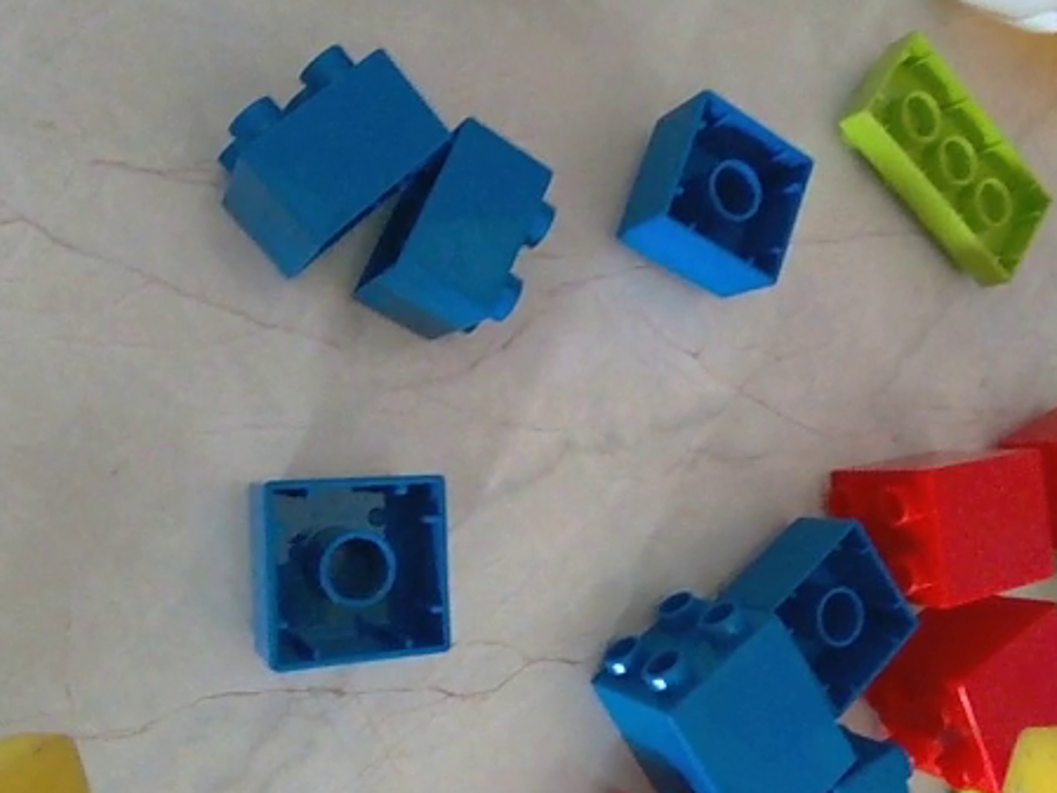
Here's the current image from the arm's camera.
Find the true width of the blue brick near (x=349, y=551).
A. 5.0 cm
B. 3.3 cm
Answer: B.
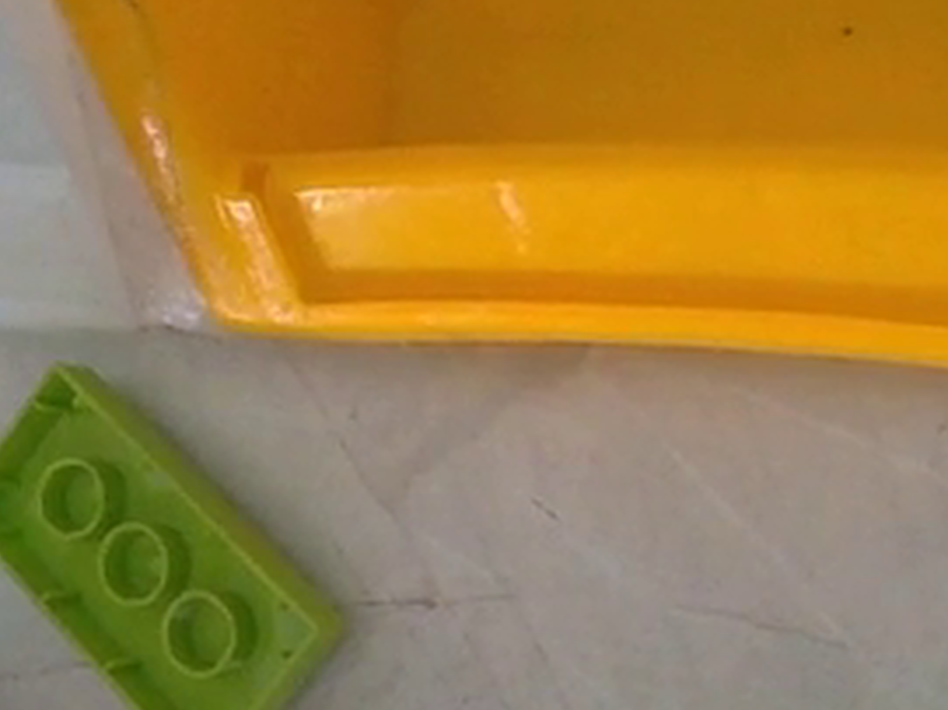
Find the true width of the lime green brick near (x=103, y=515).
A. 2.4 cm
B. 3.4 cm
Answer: B.
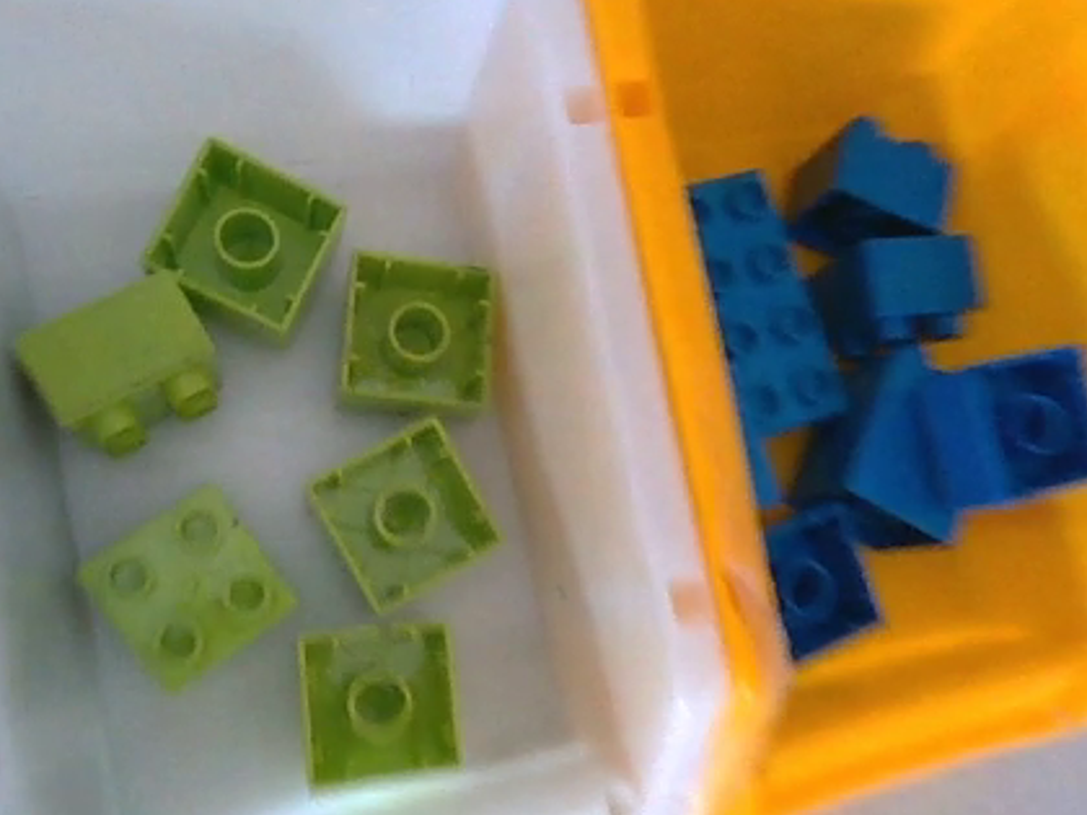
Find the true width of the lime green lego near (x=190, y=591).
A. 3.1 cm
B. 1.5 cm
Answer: A.
